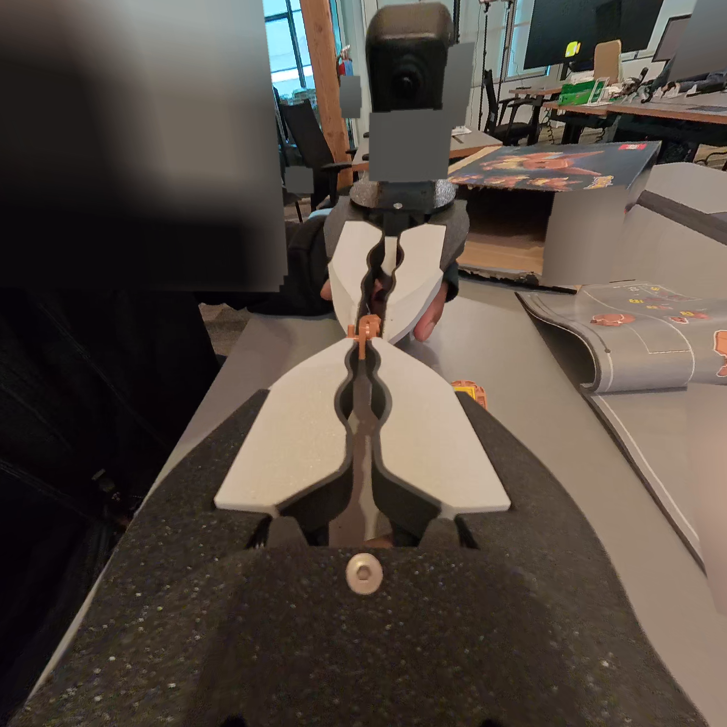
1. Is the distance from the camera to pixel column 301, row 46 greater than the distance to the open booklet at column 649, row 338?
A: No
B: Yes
B
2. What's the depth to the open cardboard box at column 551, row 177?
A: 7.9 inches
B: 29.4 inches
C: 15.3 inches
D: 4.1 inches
C
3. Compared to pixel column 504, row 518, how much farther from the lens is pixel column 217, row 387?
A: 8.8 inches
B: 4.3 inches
A
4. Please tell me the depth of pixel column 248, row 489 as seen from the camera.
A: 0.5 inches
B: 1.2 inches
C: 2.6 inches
C
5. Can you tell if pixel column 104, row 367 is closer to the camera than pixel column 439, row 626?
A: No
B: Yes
A
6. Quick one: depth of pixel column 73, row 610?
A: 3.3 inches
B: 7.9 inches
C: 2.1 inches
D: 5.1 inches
B
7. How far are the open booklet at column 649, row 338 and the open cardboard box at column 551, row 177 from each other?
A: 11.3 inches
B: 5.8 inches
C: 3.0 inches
A
